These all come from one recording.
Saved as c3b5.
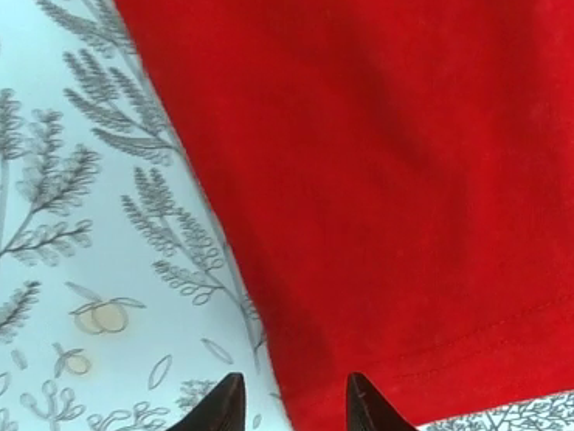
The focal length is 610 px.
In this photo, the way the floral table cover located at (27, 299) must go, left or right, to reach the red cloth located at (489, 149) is right.
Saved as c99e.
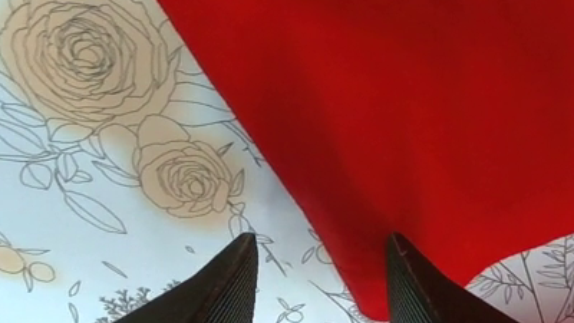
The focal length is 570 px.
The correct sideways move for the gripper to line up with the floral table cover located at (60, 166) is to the left.
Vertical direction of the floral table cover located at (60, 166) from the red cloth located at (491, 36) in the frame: down
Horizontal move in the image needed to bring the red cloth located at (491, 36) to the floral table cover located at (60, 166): left.
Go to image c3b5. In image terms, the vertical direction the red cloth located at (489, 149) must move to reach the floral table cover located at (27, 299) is down.
